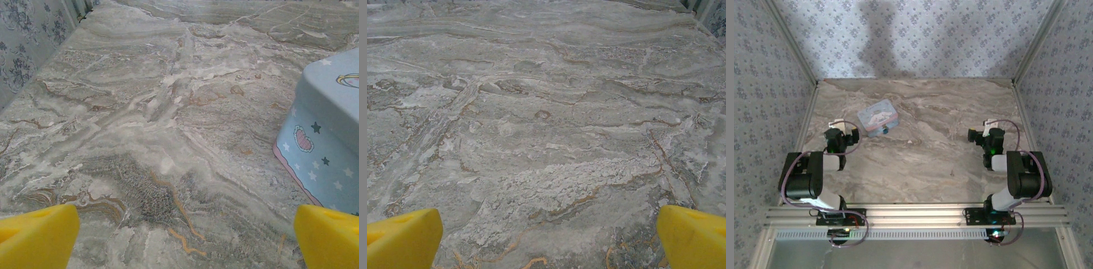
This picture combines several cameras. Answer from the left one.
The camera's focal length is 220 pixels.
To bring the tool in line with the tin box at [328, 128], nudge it right.
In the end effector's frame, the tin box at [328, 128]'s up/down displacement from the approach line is 0.024 m up.
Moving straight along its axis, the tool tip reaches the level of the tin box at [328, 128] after 0.040 m.
